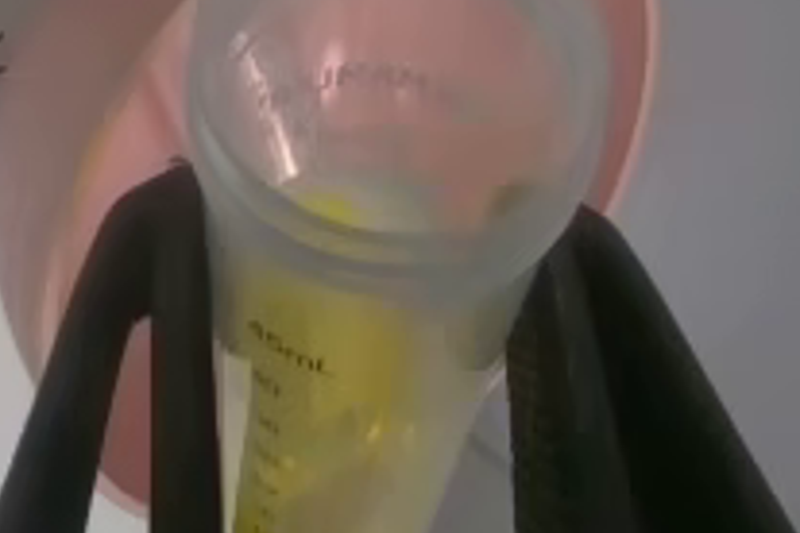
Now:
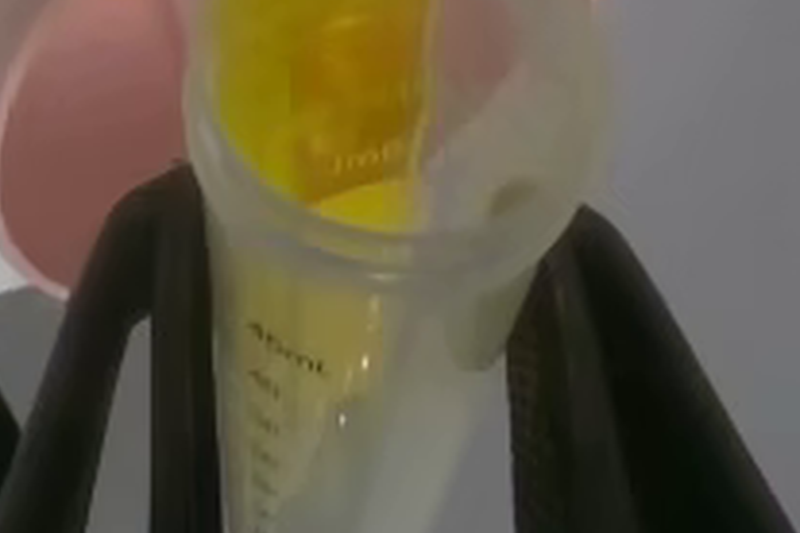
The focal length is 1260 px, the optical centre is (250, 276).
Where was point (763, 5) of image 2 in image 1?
out of view
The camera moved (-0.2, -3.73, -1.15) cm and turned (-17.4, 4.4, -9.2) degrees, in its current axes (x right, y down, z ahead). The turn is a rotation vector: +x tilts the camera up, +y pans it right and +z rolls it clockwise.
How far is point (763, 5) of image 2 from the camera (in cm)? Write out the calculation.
Same point in image 1: out of view, so can't triangulate
Depth ≈ 31.7 cm
